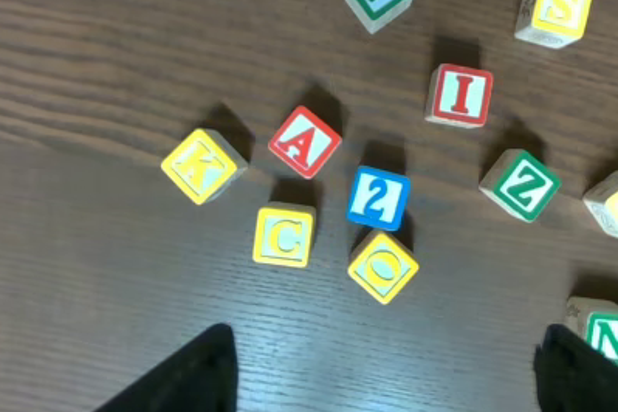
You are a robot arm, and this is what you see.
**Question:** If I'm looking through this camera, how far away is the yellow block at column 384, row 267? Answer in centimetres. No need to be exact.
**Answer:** About 28 cm

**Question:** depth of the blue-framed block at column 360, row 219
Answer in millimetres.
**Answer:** About 274 mm

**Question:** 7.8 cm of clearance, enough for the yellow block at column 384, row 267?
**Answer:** Yep

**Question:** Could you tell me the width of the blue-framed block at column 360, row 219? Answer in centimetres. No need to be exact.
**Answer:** About 3 cm

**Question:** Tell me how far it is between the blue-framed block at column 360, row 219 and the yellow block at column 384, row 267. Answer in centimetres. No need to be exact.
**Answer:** About 3 cm

